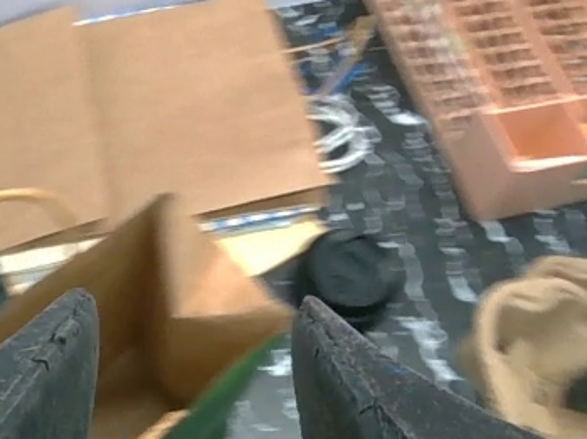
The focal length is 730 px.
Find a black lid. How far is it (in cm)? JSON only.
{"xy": [349, 271], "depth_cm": 61.0}
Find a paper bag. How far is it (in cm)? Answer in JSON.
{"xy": [140, 106], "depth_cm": 68.5}
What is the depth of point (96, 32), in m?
0.735
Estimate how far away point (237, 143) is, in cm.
65.0
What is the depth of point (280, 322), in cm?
34.5
